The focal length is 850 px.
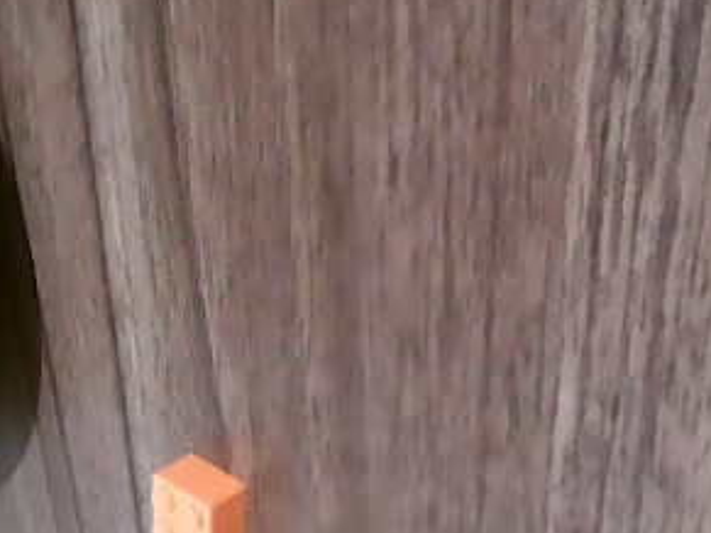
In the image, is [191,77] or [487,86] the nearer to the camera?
[487,86]

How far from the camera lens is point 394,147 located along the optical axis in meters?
0.14

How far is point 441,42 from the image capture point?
12.9 centimetres

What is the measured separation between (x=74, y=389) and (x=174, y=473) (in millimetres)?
46

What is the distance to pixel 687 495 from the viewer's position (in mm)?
118

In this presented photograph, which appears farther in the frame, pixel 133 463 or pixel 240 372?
pixel 133 463

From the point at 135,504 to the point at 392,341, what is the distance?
10.2 centimetres

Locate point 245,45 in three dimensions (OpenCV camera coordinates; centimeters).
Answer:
(-1.9, -3.7, 15.3)

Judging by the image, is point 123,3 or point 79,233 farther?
point 79,233

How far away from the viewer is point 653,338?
117mm

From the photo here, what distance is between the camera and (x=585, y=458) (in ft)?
0.42

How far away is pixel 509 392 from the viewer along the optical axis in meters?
0.13

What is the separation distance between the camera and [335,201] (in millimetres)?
148

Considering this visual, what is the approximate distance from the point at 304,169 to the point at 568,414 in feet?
0.20

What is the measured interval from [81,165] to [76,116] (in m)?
0.01

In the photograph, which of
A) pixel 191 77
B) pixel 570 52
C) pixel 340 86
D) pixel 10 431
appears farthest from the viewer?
pixel 10 431

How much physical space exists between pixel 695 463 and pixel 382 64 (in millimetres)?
76

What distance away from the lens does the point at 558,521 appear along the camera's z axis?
13.3 centimetres

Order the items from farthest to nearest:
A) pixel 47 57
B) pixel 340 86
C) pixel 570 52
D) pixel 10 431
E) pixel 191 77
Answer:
pixel 10 431
pixel 47 57
pixel 191 77
pixel 340 86
pixel 570 52

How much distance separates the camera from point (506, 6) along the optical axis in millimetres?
121

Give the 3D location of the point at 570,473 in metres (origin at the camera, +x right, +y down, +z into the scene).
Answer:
(0.034, 0.032, 0.130)

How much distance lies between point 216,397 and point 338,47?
3.12 inches

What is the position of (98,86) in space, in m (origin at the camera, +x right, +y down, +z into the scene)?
(-0.051, -0.035, 0.181)
